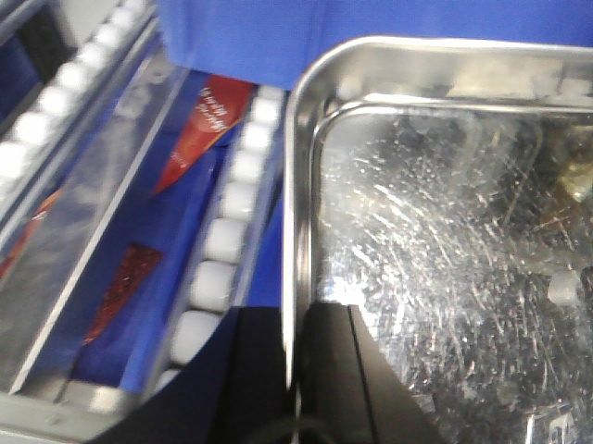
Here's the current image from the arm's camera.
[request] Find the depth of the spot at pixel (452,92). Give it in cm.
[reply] about 18.0 cm
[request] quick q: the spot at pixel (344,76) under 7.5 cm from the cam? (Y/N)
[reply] N
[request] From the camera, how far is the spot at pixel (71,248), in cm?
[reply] about 28.2 cm
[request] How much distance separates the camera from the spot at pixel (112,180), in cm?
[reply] about 32.2 cm
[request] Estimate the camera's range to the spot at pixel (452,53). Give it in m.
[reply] about 0.164 m
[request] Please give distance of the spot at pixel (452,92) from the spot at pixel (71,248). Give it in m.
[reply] about 0.233 m
